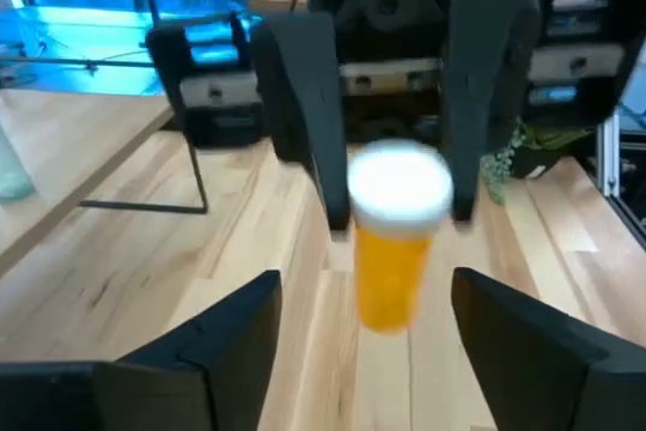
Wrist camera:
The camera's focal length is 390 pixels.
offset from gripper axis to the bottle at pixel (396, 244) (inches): right 0.3, then up 0.6
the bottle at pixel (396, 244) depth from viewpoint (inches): 4.0
